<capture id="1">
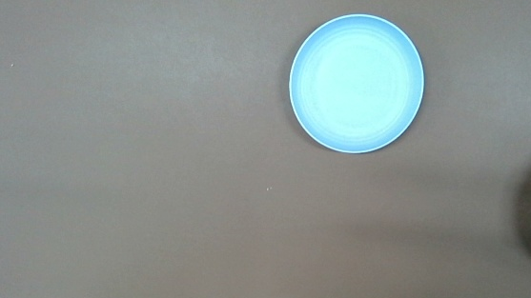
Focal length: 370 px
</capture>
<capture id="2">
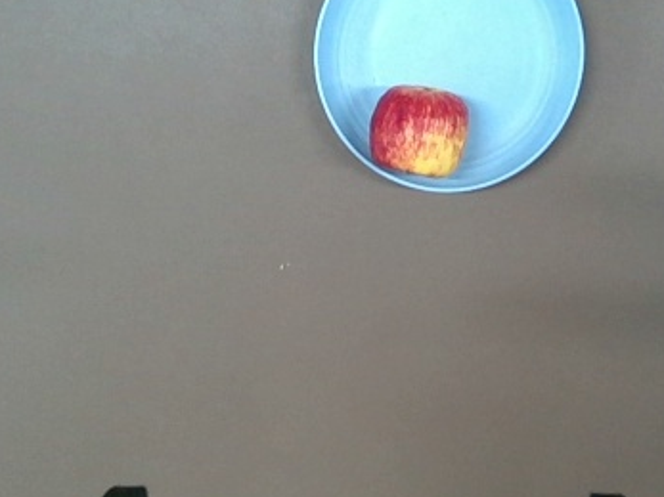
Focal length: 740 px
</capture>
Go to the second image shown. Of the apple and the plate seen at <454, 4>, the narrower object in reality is the apple.
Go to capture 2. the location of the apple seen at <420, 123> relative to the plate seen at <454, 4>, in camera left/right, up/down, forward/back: 1.0 inches to the left, 3.8 inches down and 1.5 inches back
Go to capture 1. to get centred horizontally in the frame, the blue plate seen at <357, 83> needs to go left.
